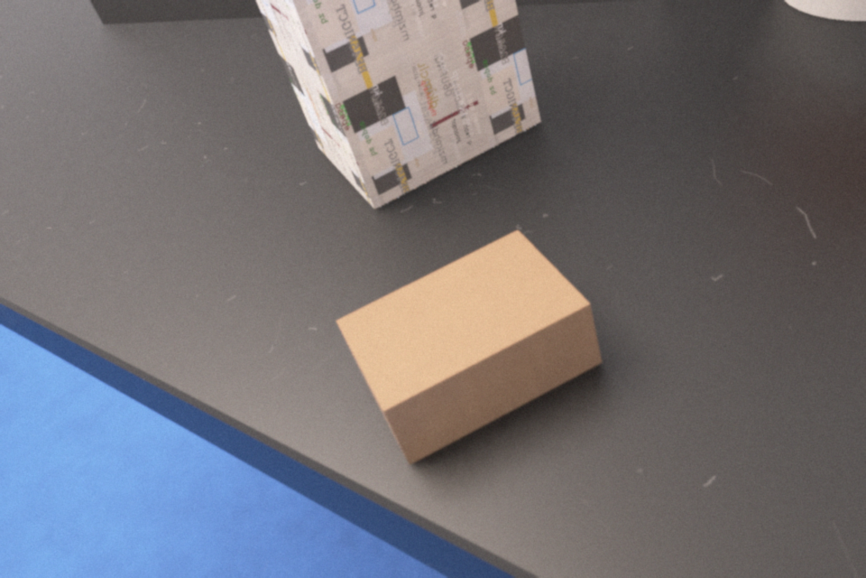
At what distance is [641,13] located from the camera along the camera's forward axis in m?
0.39

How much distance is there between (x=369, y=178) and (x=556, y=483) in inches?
5.99

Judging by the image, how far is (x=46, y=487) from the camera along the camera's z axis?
1272 mm

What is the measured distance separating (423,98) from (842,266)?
15.6cm

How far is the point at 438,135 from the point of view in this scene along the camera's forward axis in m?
0.32

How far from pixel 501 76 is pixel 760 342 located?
15.0 cm

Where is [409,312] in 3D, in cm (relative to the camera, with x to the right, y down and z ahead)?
(-0.7, 0.7, 23.4)

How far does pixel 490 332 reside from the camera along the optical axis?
219mm

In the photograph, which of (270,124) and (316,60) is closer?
(316,60)

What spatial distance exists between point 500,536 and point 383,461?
4.3cm

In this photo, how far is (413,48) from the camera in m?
0.29

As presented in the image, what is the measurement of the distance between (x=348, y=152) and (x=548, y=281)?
0.12m

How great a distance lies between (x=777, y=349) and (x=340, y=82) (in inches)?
6.68

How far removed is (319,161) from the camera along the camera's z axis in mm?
364

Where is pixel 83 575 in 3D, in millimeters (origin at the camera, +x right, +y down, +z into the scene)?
(-486, 398, 1122)

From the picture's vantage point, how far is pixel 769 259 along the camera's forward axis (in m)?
0.24

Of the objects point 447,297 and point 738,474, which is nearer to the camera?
point 738,474

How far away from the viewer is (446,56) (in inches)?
11.87

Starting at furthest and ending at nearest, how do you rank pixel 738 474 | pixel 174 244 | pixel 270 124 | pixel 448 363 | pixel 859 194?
pixel 270 124, pixel 174 244, pixel 859 194, pixel 448 363, pixel 738 474

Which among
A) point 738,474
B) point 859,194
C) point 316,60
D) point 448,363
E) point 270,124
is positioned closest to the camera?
point 738,474

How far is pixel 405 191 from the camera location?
1.061 ft

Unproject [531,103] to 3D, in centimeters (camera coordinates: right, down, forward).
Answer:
(4.0, -7.6, 32.9)

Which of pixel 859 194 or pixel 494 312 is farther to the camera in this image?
pixel 859 194
